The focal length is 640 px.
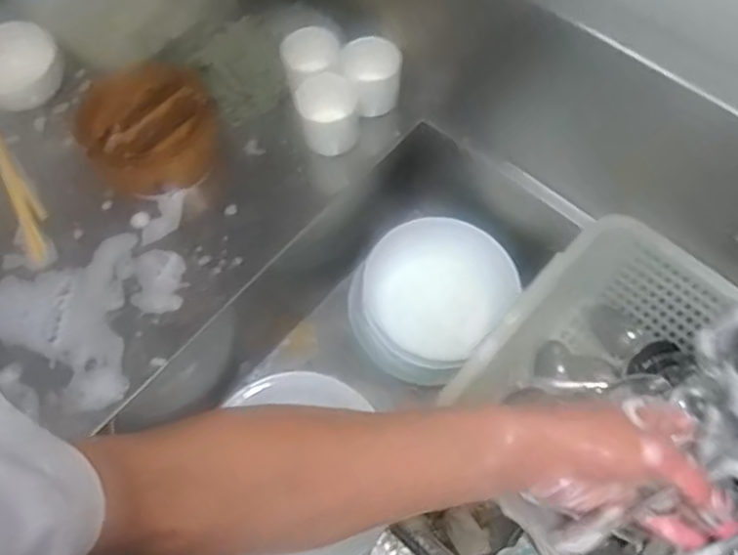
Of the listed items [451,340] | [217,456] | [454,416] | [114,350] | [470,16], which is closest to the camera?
[217,456]

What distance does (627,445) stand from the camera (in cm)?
39.2

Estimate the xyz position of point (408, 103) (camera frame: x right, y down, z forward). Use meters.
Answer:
(0.048, -0.211, 0.771)

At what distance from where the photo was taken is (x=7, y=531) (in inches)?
10.16

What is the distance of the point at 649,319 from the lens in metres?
0.68

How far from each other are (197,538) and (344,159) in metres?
0.53

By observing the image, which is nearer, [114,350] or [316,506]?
[316,506]

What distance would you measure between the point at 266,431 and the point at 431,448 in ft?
0.33

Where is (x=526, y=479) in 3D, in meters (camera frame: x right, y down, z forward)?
(0.098, 0.126, 0.396)

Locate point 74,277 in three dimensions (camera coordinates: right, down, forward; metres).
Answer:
(-0.315, -0.001, 0.681)

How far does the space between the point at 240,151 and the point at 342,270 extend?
0.22 metres

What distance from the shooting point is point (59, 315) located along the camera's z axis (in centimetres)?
66.5

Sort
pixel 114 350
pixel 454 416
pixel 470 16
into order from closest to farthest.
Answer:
pixel 454 416, pixel 114 350, pixel 470 16

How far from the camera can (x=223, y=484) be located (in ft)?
1.14

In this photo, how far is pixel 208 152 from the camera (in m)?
0.73

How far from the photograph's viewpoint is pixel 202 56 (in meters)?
0.77

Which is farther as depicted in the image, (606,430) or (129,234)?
(129,234)

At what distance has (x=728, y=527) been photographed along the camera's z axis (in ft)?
1.40

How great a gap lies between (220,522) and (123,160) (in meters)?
0.47

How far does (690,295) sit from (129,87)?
64.9 centimetres

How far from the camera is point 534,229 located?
83.7cm

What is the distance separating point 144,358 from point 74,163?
281 millimetres

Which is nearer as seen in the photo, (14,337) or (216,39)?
(14,337)
